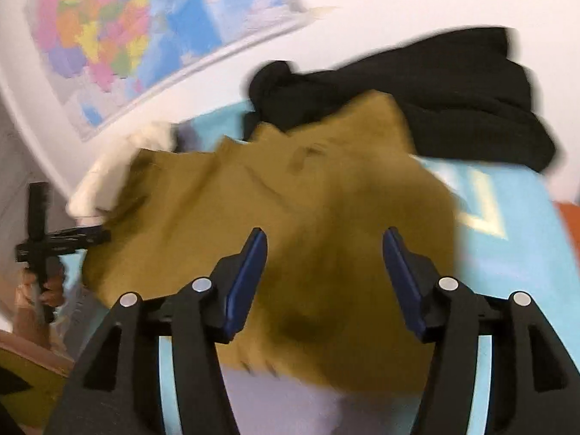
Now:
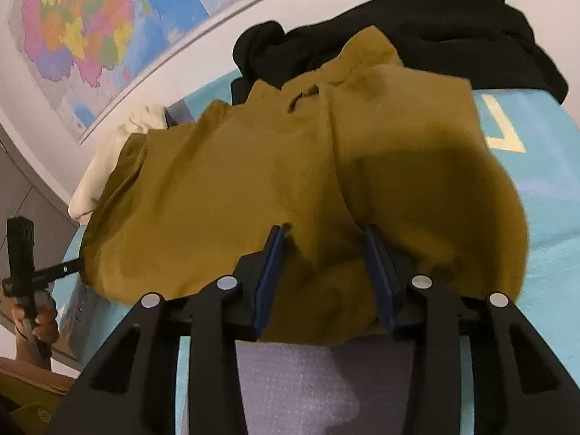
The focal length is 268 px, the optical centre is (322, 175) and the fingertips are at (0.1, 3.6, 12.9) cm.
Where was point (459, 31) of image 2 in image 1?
[460, 100]
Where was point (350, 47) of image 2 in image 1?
[355, 108]
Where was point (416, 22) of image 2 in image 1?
[422, 88]
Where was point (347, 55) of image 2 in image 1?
[350, 117]
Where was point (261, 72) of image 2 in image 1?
[269, 114]
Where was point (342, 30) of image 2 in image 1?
[352, 82]
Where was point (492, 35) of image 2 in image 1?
[490, 106]
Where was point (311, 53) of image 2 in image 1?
[319, 100]
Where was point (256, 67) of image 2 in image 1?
[264, 108]
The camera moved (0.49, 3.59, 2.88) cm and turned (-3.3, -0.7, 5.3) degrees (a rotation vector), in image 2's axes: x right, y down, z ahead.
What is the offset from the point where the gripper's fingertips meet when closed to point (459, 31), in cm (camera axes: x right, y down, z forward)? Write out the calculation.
Same point in image 1: (460, 100)
Lens distortion: too large to triangulate
Depth ≈ 20.5 cm
Right of the camera ≈ 13.2 cm
Down from the camera ≈ -13.9 cm
From the fingertips = (right, down, depth) - fingertips = (13.2, -13.9, 20.5) - (0.1, 3.6, 12.9) = (13.1, -17.5, 7.6) cm
Between the fingers? no
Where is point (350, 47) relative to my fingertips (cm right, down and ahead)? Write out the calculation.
Same point in image 1: (355, 108)
Lens distortion: too large to triangulate
Depth ≈ 21.9 cm
Right of the camera ≈ 2.5 cm
Down from the camera ≈ -11.5 cm
From the fingertips = (right, down, depth) - fingertips = (2.5, -11.5, 21.9) - (0.1, 3.6, 12.9) = (2.4, -15.1, 9.0) cm
Between the fingers? no
